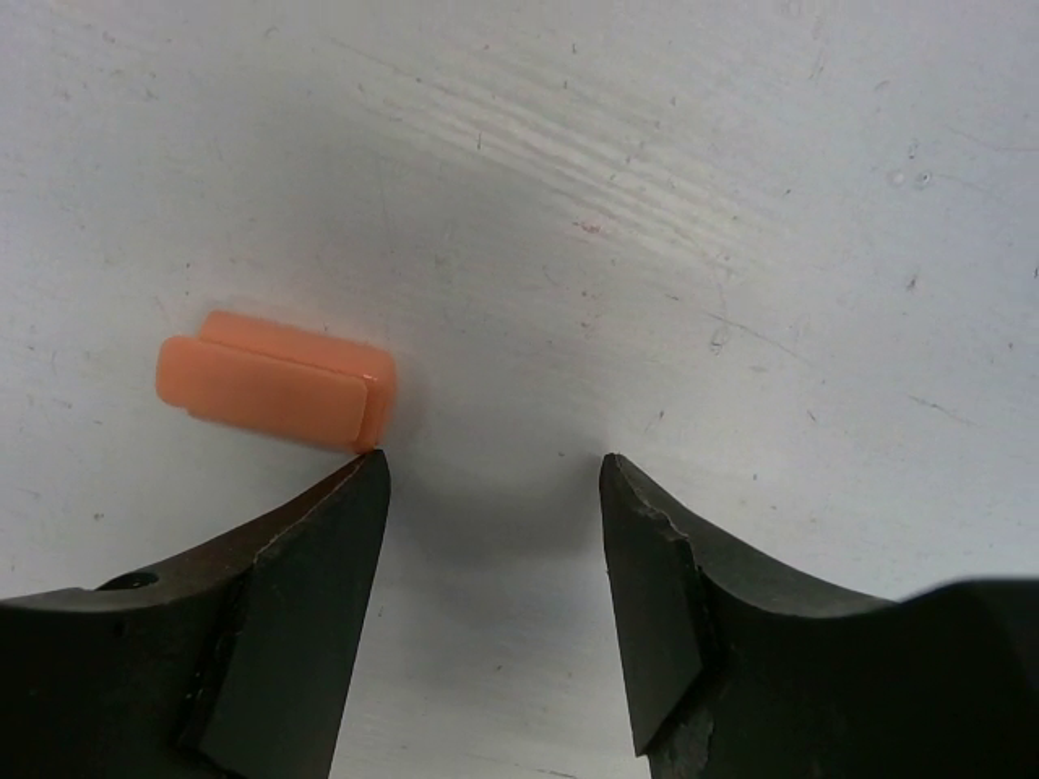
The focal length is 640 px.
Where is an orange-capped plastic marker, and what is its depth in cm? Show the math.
Location: (254, 374)
Edges: (161, 352), (390, 406)
Size in the image = √((390 - 161)² + (406 - 352)²) = 235 px
Real size ≈ 4.7 cm
Distance = focal length · real size / size in the image = 640 · 4.7 / 235 = 12.8 cm
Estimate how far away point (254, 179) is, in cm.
13.1
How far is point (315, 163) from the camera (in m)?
0.13
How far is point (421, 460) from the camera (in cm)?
15.0
